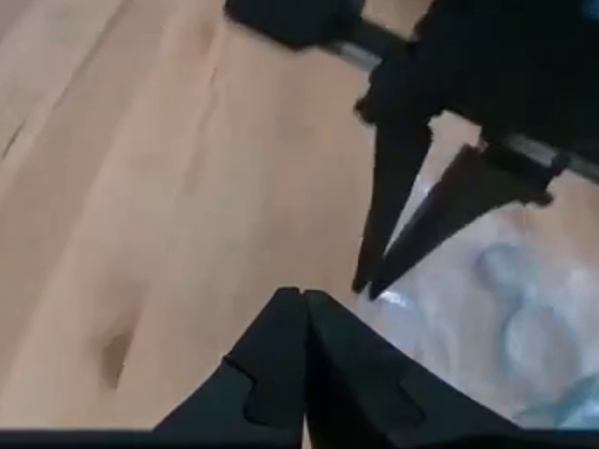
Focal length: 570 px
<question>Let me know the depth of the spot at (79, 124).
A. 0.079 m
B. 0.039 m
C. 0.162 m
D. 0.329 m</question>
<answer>D</answer>
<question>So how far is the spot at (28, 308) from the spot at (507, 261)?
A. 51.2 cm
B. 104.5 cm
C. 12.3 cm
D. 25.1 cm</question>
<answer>D</answer>
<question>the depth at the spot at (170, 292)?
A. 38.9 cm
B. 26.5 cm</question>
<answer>B</answer>
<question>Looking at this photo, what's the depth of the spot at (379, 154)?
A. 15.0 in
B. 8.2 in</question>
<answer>B</answer>
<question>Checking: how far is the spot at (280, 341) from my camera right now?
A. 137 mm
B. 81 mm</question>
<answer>B</answer>
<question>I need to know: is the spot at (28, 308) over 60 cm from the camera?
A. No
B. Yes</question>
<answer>A</answer>
